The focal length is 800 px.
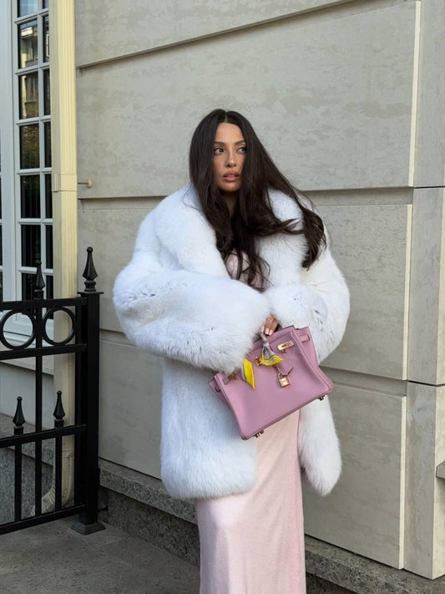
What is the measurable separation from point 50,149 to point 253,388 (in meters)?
3.45

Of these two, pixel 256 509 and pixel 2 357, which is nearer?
pixel 256 509

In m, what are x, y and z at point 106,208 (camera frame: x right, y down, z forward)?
(-0.69, -0.53, 4.78)

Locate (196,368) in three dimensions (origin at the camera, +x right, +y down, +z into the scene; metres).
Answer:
(-0.09, 0.25, 2.84)

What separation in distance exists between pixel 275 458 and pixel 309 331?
50cm

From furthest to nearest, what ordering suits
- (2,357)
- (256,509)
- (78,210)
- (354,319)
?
(78,210) → (2,357) → (354,319) → (256,509)

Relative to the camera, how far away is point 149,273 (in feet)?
9.75

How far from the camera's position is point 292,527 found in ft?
9.72

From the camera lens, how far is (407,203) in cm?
322

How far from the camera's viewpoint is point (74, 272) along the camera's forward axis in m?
4.88

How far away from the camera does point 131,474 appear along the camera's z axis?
4.65 meters

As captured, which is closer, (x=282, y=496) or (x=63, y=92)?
(x=282, y=496)

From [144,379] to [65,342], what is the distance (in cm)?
50

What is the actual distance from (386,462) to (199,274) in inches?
47.8

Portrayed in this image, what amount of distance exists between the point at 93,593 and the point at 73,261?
6.38 feet

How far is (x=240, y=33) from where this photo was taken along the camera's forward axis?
3.88 m

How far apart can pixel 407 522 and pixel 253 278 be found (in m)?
1.25

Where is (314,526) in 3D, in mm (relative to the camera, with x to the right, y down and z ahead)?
(422, 1055, 3674)

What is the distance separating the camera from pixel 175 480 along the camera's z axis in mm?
2865

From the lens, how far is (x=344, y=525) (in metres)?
3.54

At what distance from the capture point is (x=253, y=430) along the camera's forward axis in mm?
2596

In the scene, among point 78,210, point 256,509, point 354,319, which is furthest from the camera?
point 78,210
